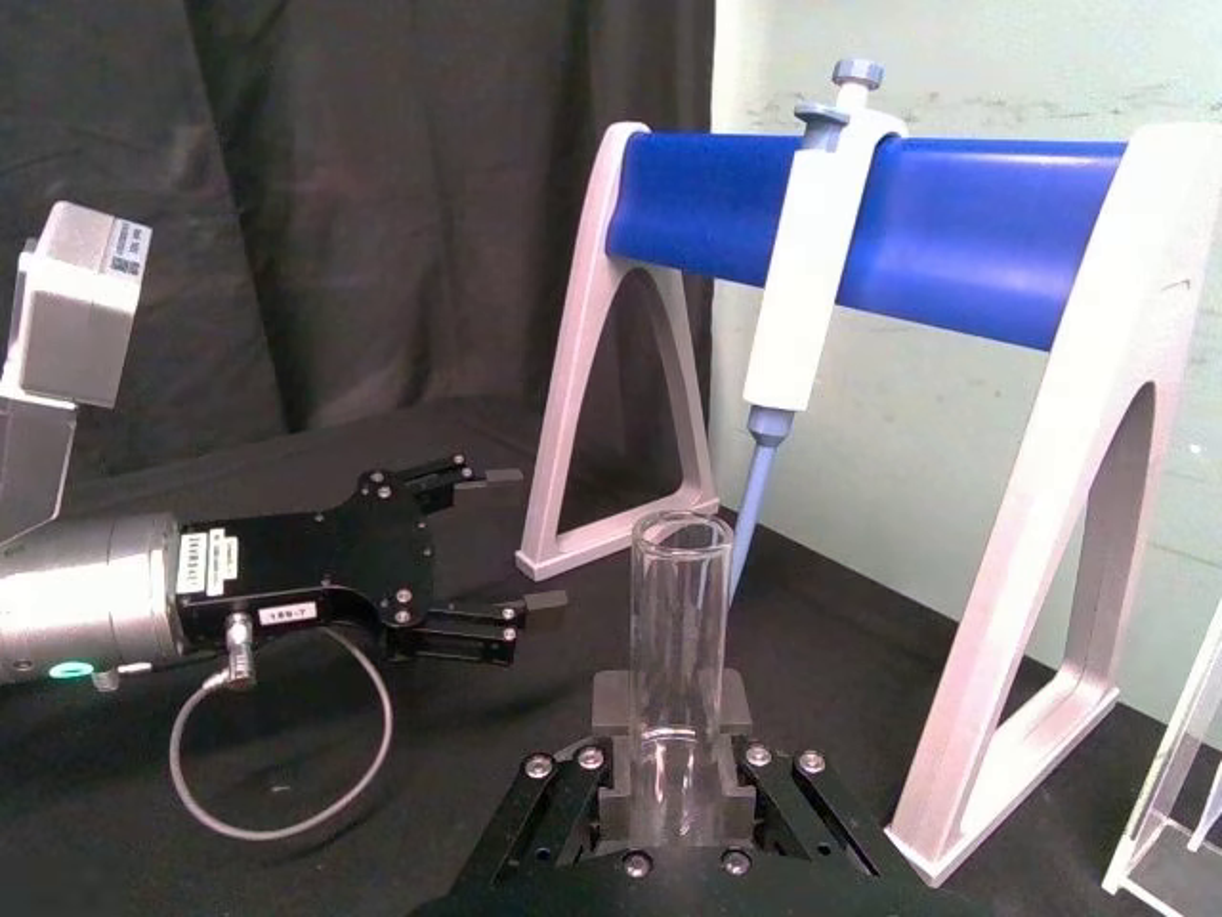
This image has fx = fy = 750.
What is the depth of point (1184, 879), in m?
0.293
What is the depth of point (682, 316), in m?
0.494
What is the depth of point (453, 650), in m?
0.308
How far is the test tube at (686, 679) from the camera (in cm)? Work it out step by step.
Physical span ~ 1.7 cm
Opposite edges: (631, 678), (721, 680)
Span in the image = sqrt((721 - 631)**2 + (680 - 678)**2) = 90 px
Depth = focal length * physical span / span in the image = 750 * 1.7 / 90 = 14.2 cm
